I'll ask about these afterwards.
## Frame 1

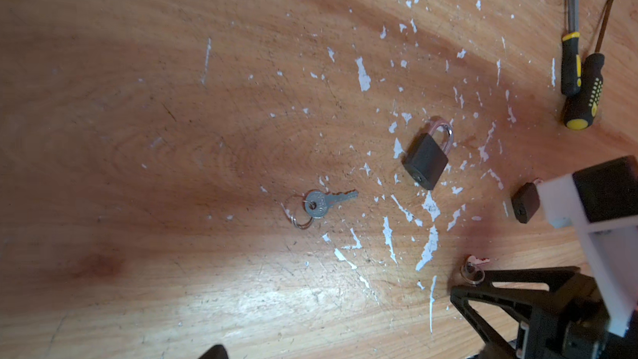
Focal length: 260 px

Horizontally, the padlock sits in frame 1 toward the right.
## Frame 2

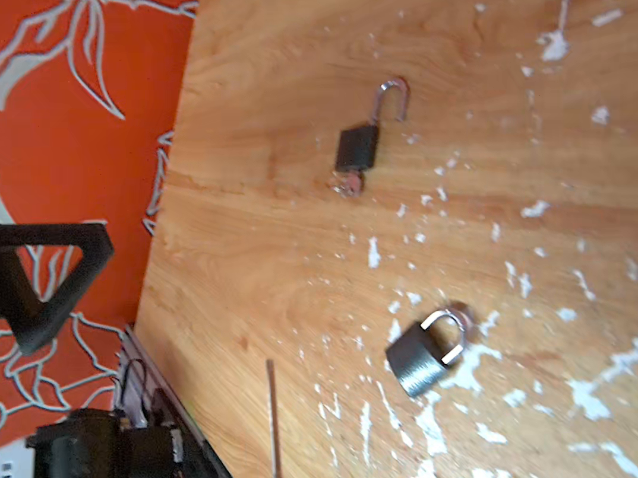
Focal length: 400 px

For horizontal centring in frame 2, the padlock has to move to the left.
